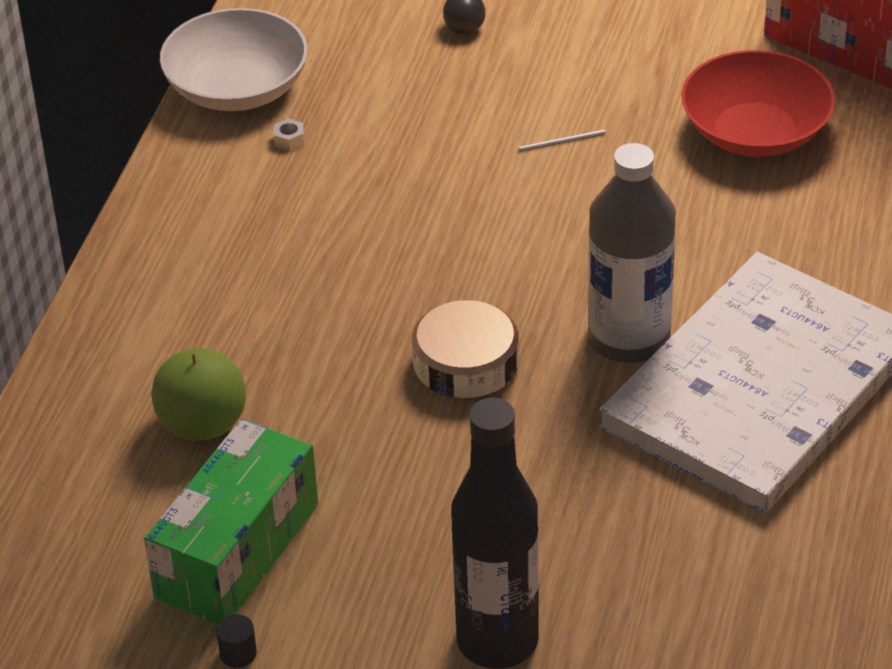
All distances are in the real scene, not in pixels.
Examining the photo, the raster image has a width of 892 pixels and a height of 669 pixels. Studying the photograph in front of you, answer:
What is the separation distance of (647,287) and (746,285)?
0.123 meters

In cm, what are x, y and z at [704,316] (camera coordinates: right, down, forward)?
(20.8, -1.4, 209.5)

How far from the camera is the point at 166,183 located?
226.6 cm

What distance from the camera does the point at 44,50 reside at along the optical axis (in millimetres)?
3882

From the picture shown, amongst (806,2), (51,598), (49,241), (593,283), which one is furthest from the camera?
(49,241)

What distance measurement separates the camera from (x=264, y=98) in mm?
2298

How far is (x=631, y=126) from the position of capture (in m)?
2.303

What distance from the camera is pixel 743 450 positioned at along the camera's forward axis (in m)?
1.987

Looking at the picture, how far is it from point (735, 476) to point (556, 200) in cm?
36.9

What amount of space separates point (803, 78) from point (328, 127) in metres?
0.423

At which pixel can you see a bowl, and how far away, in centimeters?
(233, 58), 238.4 centimeters

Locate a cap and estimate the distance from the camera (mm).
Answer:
(236,640), 1857 mm

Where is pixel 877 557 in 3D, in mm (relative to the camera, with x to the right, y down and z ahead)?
(320, 166, 1933)

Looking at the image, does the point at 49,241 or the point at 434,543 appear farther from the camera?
the point at 49,241

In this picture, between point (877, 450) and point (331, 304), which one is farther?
point (331, 304)

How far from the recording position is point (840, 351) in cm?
206.1

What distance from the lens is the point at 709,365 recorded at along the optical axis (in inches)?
80.88

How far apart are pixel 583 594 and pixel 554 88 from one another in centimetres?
59.6

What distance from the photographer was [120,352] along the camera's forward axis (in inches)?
83.25
